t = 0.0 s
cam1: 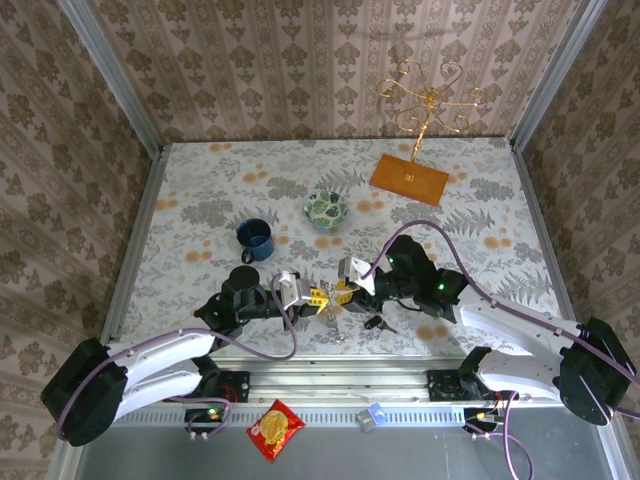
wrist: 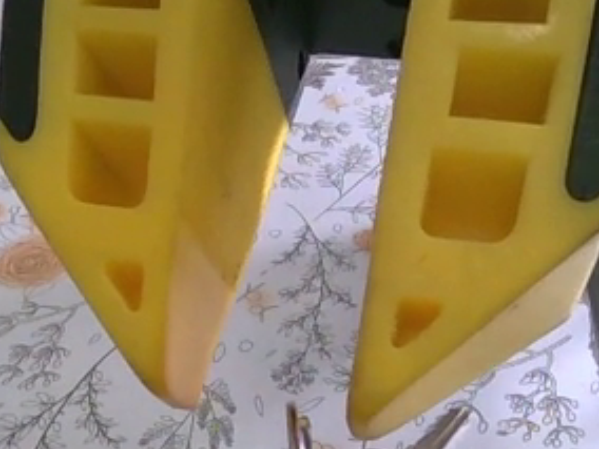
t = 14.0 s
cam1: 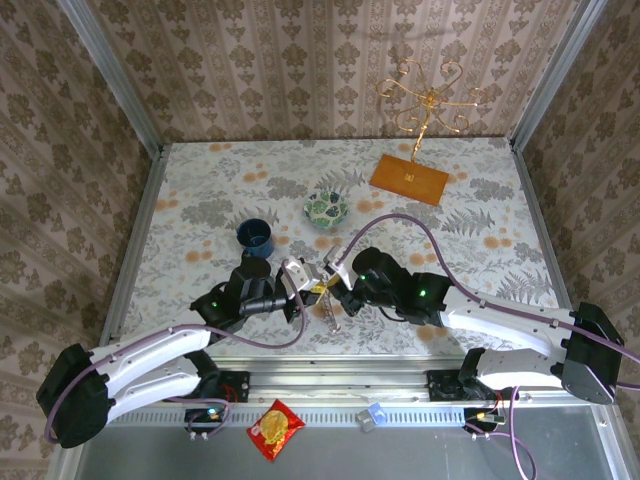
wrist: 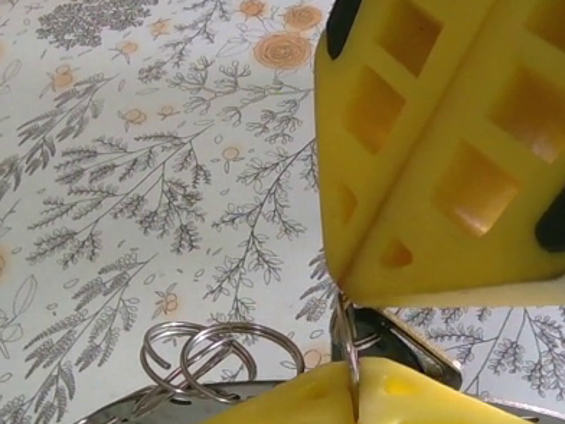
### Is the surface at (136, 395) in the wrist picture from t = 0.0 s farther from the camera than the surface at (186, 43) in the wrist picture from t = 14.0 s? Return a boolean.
false

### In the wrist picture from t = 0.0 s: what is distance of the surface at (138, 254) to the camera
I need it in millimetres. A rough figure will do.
98 millimeters

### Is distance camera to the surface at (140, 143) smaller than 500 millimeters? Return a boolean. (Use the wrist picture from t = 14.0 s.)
true

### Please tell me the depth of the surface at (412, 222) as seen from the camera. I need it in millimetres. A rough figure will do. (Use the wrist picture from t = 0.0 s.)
91 millimeters

